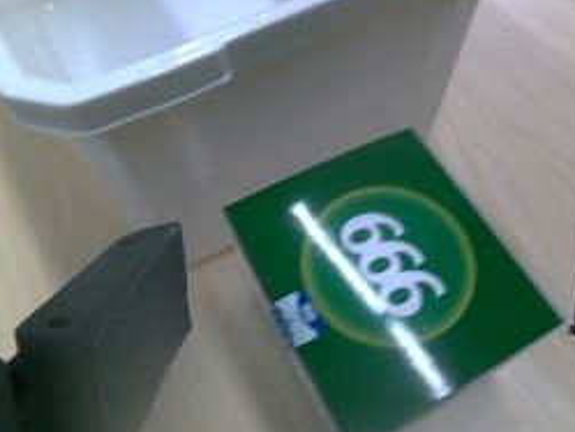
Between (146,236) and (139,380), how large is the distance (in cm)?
2.5

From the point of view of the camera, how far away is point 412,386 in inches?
5.36

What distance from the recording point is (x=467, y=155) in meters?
0.258

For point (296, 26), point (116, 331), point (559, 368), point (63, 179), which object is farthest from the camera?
point (63, 179)

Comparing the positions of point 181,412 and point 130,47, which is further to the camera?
point 130,47

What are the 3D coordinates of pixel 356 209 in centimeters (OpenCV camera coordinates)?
(2.3, -0.2, 16.5)

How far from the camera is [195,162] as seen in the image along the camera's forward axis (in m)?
0.177

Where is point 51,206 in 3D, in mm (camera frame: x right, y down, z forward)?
(-116, -5, 262)

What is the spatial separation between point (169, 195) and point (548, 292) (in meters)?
0.171

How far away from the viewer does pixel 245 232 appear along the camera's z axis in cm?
16.4

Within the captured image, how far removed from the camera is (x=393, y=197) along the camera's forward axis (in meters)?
0.166

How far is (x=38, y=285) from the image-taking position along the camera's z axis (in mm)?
241

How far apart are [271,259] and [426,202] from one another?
55 mm

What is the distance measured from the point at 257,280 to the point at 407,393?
5.5 centimetres

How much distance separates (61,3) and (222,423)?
0.277 metres

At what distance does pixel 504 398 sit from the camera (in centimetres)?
20.0

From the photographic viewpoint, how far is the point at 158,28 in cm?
31.7

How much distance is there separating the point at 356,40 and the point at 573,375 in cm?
16.4

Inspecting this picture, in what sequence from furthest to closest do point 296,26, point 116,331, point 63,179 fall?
point 63,179
point 296,26
point 116,331

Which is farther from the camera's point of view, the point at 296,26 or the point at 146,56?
the point at 146,56

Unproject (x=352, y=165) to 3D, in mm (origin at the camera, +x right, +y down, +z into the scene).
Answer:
(23, -18, 174)

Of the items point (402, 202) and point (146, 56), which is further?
point (146, 56)

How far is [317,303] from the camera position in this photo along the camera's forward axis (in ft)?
0.492
